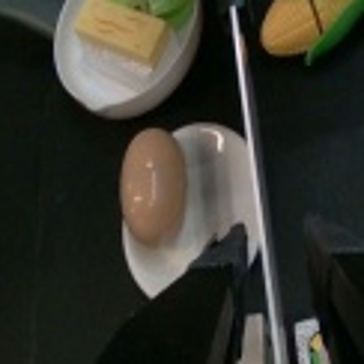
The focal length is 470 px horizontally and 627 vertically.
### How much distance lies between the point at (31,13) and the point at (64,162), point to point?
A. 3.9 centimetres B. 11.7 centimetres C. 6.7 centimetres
B

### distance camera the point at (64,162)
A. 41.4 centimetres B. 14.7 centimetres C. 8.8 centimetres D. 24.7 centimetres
A

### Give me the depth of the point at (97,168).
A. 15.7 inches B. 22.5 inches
A

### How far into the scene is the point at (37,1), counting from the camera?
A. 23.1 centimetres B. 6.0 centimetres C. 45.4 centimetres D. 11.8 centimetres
C

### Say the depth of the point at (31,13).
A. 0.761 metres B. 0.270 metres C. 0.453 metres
C

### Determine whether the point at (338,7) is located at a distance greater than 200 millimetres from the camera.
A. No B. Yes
B

